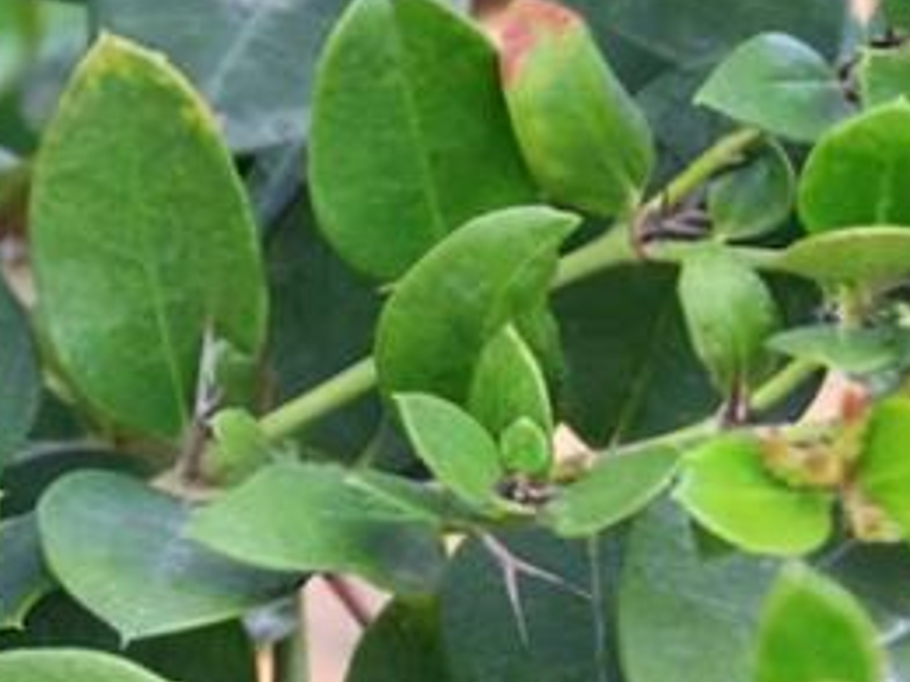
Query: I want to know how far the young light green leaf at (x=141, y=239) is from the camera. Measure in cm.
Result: Approx. 57.7 centimetres
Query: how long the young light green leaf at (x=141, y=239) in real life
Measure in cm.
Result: Approx. 4.4 centimetres
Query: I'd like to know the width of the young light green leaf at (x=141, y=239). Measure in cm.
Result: Approx. 2.4 centimetres
